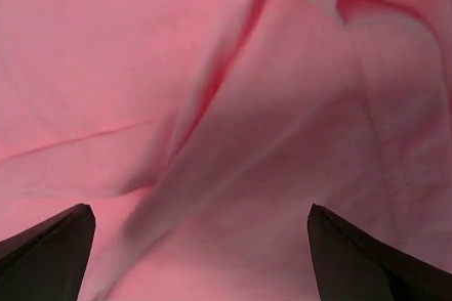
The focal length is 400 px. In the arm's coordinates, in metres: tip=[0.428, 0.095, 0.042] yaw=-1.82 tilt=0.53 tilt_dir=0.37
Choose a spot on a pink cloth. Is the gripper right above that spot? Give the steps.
Pink cloth: at (202, 77)
Going straight down, the gripper lands at: (223, 182)
Offset right in the picture ≈ -0.008 m
Offset up in the picture ≈ 0.044 m
Picture right, in the arm's axes = (cos(yaw), sin(yaw)) = (cos(-1.82), sin(-1.82)) = (-0.247, -0.969)
Picture up, in the arm's axes = (-sin(yaw), cos(yaw)) = (0.969, -0.247)
Move = offset right × picture right + offset up × picture up = -0.008 × (-0.247, -0.969) + 0.044 × (0.969, -0.247) = (0.045, -0.003) m
Target = tip + move = (0.428, 0.095) + (0.045, -0.003) = (0.473, 0.092) m
Length of the move = √(0.045² + (-0.003)²) = 0.045 m
Lined up (within 0.02 m)? 0.045 ≥ 0.02, so no
